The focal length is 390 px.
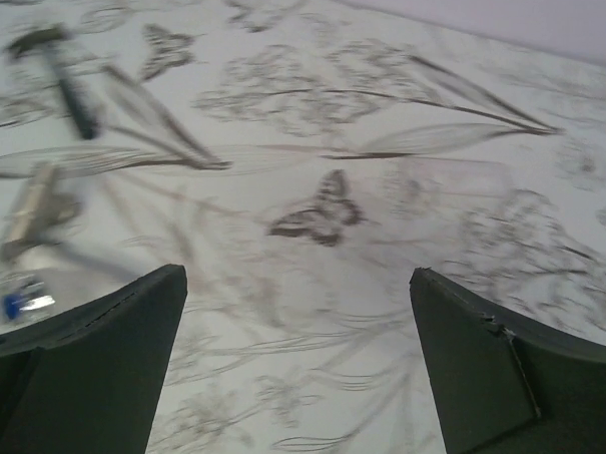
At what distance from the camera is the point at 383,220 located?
1.109 ft

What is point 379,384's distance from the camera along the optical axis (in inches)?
10.88

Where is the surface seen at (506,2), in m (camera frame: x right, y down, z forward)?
(0.226, -0.250, 0.433)

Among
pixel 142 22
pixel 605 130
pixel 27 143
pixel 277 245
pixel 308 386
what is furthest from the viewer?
pixel 142 22

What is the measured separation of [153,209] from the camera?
336mm

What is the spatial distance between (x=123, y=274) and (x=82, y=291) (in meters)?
0.032

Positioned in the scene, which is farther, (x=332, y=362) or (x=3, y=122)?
(x=3, y=122)

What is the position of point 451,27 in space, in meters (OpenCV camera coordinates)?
(0.177, -0.238, 0.467)

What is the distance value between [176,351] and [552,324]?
28.4 centimetres

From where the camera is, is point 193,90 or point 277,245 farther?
point 193,90

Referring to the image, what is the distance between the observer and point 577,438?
6.3cm

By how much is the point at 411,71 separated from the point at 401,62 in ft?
0.056

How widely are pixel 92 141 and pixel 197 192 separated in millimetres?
119

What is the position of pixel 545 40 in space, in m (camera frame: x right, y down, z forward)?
(0.279, -0.214, 0.448)

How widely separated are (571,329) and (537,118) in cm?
21.6

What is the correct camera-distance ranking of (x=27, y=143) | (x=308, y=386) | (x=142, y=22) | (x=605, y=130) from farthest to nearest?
1. (x=142, y=22)
2. (x=605, y=130)
3. (x=27, y=143)
4. (x=308, y=386)

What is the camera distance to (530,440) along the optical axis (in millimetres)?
73

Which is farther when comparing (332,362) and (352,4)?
(352,4)

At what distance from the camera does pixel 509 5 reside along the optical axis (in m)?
0.435

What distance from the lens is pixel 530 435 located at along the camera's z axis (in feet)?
0.238

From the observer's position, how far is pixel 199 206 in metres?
0.339

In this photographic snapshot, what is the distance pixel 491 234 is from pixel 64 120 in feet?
1.345

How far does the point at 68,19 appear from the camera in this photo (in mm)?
452
